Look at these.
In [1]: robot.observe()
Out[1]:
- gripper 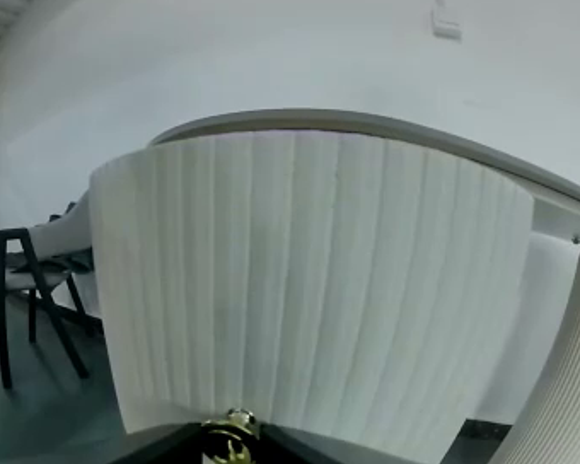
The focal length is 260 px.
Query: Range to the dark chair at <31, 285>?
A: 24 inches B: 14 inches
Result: A
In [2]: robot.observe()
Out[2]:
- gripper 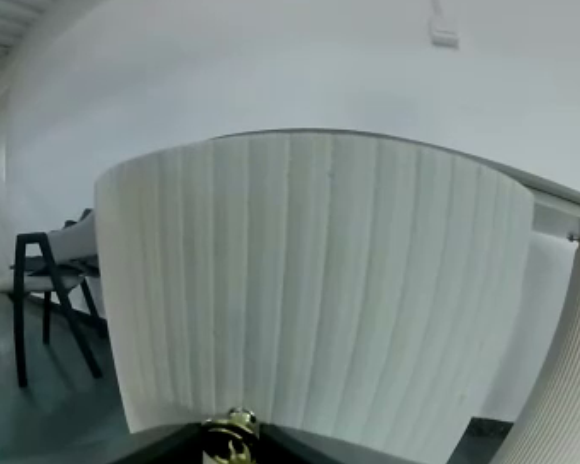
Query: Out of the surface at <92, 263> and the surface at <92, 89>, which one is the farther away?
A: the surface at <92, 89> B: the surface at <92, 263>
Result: A
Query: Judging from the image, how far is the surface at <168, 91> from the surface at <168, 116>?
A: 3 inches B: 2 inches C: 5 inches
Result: C
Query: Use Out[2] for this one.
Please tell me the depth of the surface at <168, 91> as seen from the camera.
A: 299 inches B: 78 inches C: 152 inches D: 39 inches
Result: D
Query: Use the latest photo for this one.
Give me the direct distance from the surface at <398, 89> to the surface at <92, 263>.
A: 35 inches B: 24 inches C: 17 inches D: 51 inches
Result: D
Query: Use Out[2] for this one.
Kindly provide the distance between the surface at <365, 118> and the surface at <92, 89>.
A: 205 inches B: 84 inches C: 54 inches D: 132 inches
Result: C
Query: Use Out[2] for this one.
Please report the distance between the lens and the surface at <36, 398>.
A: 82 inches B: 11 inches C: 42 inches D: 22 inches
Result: D
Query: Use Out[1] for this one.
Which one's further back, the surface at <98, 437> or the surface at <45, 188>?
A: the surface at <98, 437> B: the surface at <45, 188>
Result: B
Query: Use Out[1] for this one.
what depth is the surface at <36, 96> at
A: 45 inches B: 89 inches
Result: A
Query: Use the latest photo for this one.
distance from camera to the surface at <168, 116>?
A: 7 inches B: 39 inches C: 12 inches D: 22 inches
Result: B
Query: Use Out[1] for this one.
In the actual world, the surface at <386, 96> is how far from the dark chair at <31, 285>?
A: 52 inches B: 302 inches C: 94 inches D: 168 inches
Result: A
